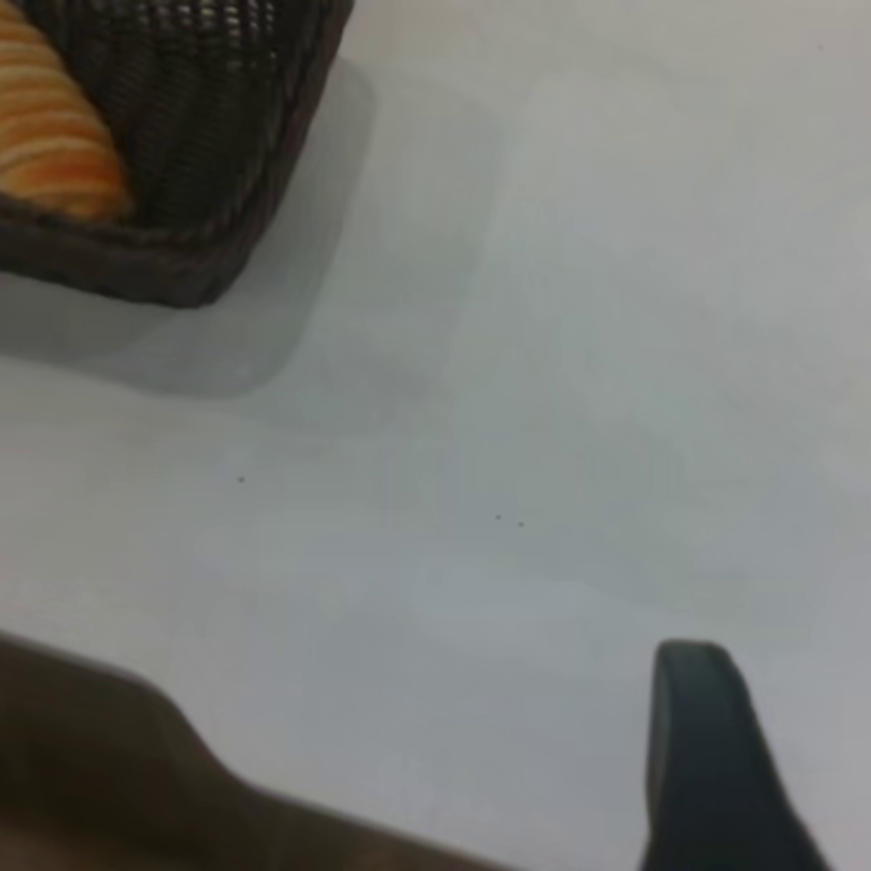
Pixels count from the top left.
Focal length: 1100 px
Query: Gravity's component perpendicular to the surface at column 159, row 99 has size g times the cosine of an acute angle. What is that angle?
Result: 1°.
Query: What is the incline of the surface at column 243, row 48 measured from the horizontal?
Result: 63°.
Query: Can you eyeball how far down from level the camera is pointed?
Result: 64°.
